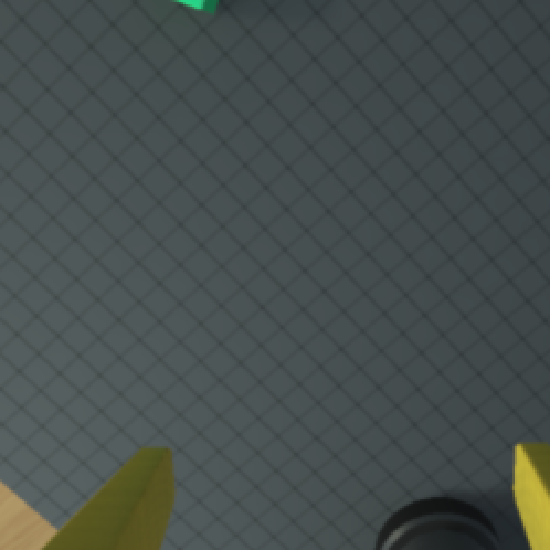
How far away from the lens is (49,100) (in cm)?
40.8

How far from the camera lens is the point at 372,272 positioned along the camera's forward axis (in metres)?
0.427

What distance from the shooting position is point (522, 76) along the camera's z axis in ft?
1.243

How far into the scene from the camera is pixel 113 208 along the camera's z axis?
427 mm

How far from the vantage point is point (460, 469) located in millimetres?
468

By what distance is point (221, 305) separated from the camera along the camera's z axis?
0.442 meters
